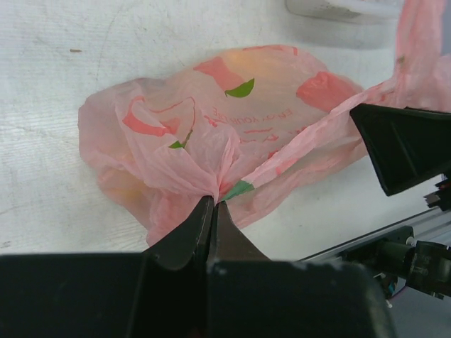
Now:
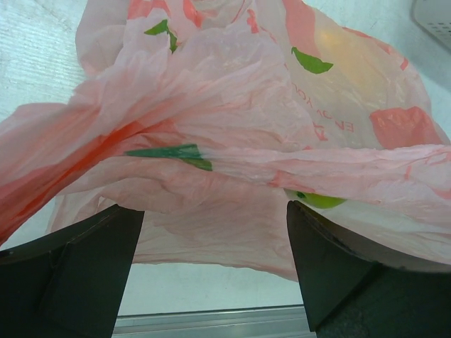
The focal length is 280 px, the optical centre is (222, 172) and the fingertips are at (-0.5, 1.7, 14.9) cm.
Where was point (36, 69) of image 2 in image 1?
[34, 168]
